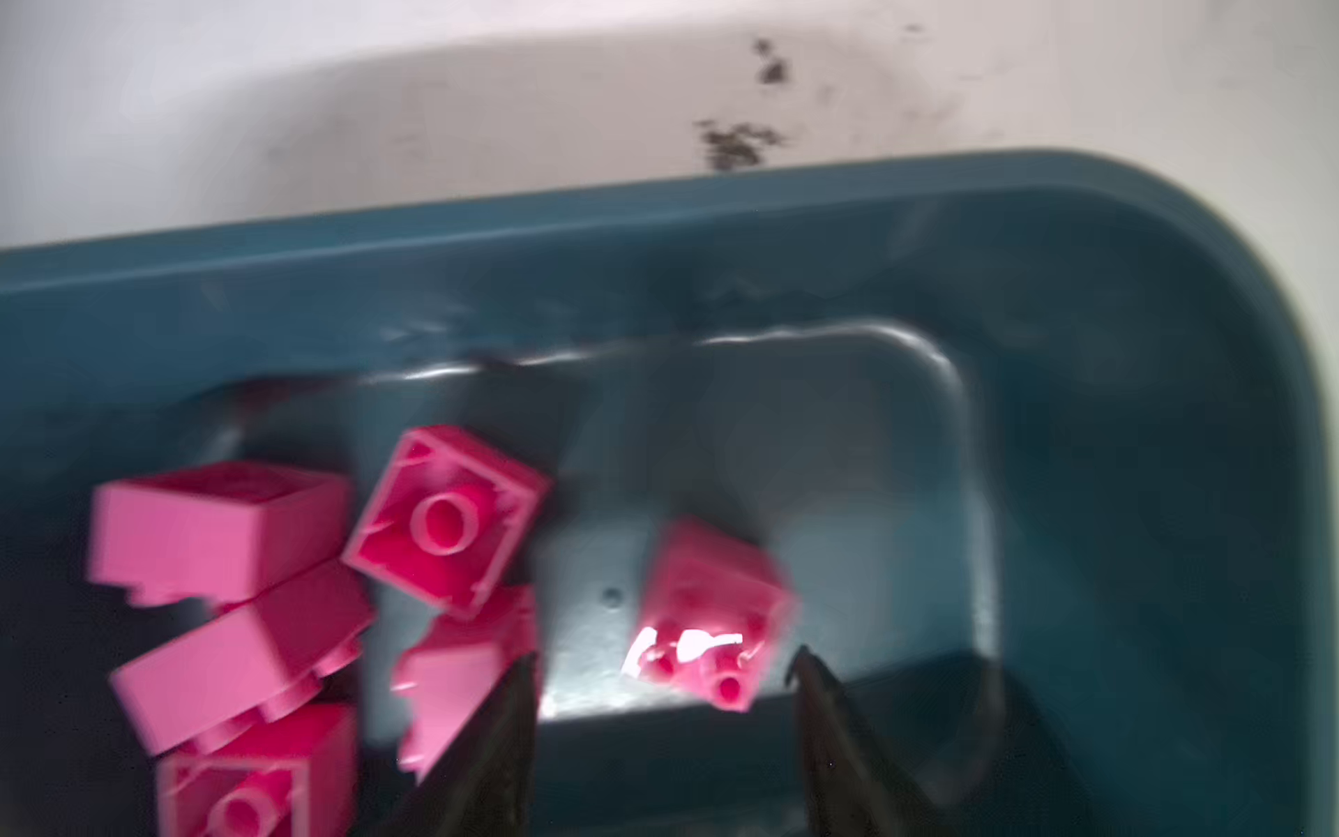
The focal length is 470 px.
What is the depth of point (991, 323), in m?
0.11
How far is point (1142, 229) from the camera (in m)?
0.07
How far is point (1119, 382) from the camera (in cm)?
9.5
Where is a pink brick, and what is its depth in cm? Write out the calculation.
Position in the image: (448, 515)
Edge pixels: (378, 484), (514, 553)
Size in pixels = sqrt((514 - 378)^2 + (553 - 484)^2) = 153 px
Real size: about 3.5 cm
Distance = focal length * real size / size in pixels = 470 * 3.5 / 153 = 10.8 cm
